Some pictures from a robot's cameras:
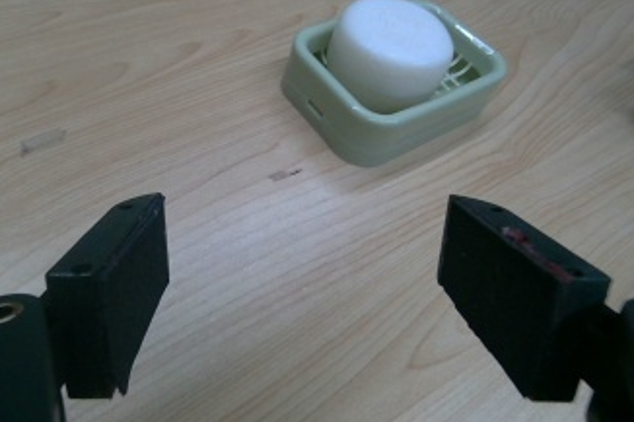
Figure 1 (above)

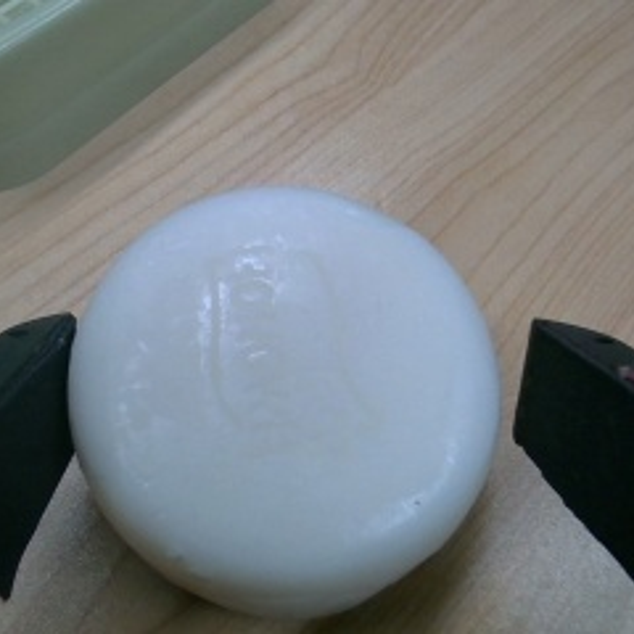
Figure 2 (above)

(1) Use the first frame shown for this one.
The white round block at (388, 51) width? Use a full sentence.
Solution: The real width of the white round block at (388, 51) is roughly 6.5 cm.
